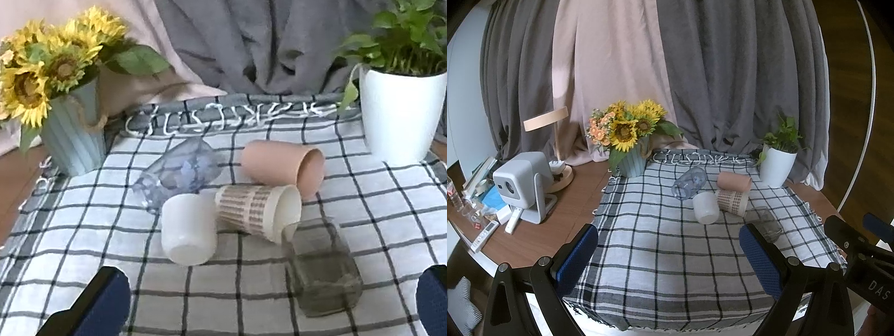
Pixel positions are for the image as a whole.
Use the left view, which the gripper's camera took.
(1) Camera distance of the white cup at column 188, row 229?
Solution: About 42.3 cm
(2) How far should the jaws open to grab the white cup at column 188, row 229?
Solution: About 6.6 cm
